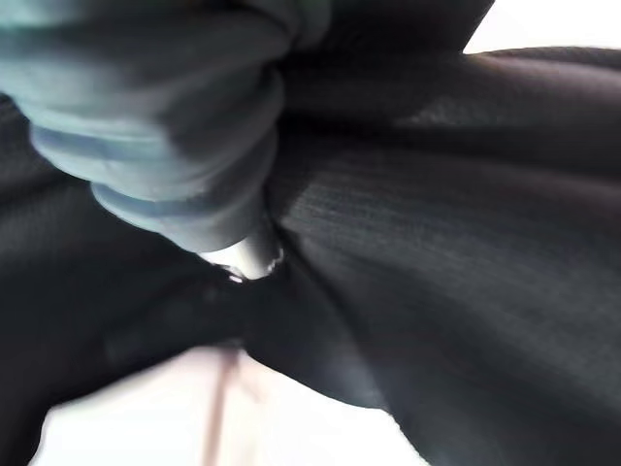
Estimate depth: point 60,344. Tell me briefly.
Answer:
About 5.8 inches.
Along the camera's depth axis, how much farther is point 480,387 than point 177,103? Answer in a sentence.
Answer:
I'd say 0.9 inches.
What's the distance from my viewpoint to point 20,83? Answer in a sentence.
Answer:
It's about 1.7 inches away.
Depth of point 503,410 from the viewer? Answer in a sentence.
Answer:
It's roughly 2.6 inches from the lens.
point 426,178 further than 3 inches from cam
Write 1 for yes and 0 for no.
Answer:
0
Tell me how far into the scene point 175,225 sits, measured from the camera. Tell me briefly.
Answer:
Roughly 2.7 inches from the viewpoint.
